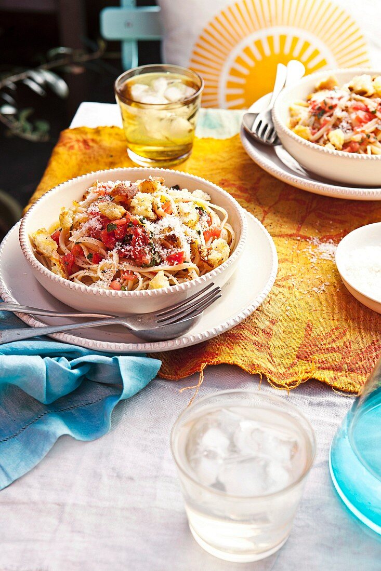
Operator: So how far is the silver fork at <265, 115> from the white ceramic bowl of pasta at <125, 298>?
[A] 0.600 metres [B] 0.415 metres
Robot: [B]
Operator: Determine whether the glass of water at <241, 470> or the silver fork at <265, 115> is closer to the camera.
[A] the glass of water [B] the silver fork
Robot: [A]
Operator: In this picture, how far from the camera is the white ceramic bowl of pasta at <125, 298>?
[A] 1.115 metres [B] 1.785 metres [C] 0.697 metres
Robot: [C]
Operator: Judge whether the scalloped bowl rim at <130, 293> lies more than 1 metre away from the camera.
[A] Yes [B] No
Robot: [B]
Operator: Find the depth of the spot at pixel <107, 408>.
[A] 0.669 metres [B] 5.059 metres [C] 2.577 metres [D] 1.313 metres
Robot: [A]
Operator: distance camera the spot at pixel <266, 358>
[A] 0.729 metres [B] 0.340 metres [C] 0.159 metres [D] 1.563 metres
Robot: [A]
